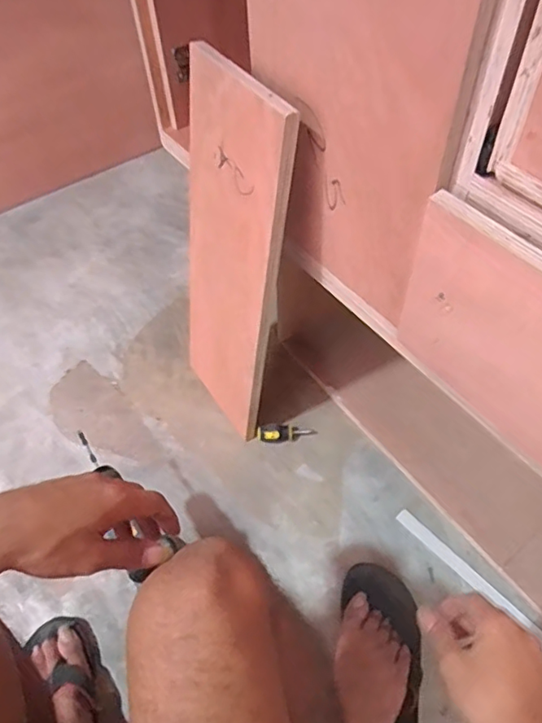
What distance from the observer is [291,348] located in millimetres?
1083

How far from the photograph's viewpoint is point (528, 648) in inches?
16.32

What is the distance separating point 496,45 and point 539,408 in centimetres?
30.8

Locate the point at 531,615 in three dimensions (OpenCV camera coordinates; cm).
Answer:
(37.3, 36.4, 79.2)

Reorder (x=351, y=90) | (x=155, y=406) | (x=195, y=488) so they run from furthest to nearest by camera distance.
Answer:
(x=155, y=406)
(x=195, y=488)
(x=351, y=90)

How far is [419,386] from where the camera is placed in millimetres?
943

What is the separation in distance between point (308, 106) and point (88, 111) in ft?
3.232

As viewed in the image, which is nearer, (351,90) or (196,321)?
(351,90)

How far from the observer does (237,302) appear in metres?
0.809

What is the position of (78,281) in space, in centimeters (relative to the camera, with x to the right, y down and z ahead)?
(-42.8, -17.8, 122.8)

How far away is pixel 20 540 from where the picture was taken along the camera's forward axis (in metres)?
0.353

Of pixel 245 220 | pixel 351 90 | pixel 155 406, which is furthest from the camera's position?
pixel 155 406

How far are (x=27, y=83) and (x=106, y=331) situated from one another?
0.633 m

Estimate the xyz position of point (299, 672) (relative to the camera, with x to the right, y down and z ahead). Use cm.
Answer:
(2.3, 24.8, 44.2)

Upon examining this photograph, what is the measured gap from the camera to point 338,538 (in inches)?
34.27

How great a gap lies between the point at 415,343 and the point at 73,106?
1141 millimetres

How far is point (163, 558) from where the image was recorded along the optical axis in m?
0.433

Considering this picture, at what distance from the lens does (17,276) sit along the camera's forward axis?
123.6cm

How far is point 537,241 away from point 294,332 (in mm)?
630

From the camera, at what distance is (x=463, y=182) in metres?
0.498

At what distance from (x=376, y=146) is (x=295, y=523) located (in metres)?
0.590

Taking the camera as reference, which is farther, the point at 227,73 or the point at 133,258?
the point at 133,258

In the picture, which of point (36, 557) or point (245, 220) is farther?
point (245, 220)
